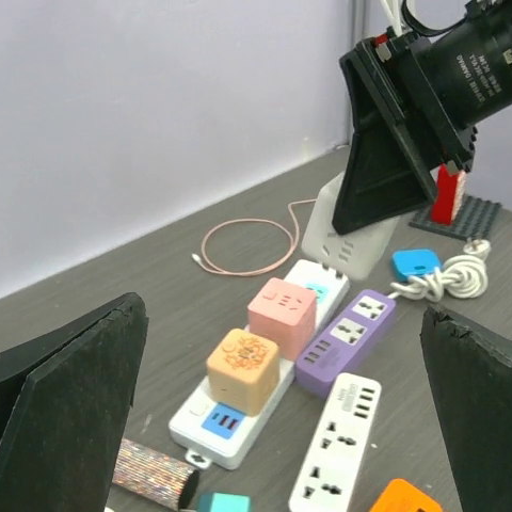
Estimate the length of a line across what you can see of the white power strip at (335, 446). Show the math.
Actual size ≈ 4.9 cm
Endpoints: (312, 439), (363, 455)
Apparent size = √((363 - 312)² + (455 - 439)²) = 53 px
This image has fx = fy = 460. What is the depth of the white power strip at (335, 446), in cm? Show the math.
Depth = focal length × actual size / apparent size = 460 × 4.9 / 53 = 42.5 cm
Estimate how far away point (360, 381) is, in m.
0.489
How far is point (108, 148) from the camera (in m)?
0.695
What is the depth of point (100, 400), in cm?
11.3
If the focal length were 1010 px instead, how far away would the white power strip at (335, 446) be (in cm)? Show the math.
Depth = focal length × actual size / apparent size = 1010 × 4.9 / 53 = 93.4 cm
